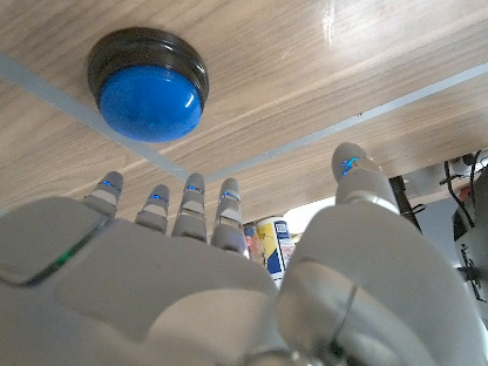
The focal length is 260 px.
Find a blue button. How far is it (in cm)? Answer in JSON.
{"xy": [150, 103], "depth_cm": 18.2}
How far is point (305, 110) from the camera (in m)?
0.275
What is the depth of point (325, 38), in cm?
20.1
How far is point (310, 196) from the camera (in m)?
0.517
